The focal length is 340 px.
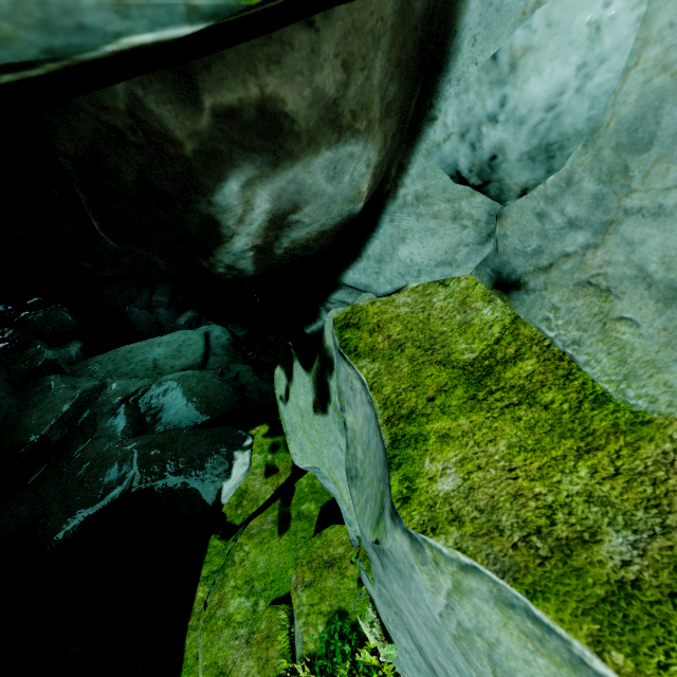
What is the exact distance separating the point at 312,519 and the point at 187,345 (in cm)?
924

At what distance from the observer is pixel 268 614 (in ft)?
16.2

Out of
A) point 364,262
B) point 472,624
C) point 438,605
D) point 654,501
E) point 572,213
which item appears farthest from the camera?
point 364,262

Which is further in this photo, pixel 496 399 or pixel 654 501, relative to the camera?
pixel 496 399

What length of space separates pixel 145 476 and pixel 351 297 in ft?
26.2

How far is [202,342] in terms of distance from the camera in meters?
13.0

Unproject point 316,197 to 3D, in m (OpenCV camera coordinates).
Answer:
(-0.06, -0.39, 0.92)

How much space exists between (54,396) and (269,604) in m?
10.1

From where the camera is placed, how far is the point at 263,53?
63cm

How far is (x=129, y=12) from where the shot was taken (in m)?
0.39

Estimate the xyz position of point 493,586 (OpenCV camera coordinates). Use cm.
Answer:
(33, 53, 72)

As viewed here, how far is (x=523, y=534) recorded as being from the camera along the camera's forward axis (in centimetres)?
75

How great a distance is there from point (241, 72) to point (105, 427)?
11491 mm

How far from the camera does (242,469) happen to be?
7422 mm

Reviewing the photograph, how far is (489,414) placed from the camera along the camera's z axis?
101 cm

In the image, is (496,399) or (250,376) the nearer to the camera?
(496,399)

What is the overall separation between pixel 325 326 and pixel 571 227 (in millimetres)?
1848

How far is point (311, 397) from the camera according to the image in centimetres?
304

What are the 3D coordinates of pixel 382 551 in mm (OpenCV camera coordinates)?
(152, 740, 1175)

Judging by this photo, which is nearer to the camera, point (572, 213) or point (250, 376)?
point (572, 213)

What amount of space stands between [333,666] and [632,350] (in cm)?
478

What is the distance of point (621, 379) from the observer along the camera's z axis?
880 millimetres

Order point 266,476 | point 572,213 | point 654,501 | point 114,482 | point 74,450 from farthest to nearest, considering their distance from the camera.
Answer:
point 74,450 > point 114,482 > point 266,476 > point 572,213 > point 654,501
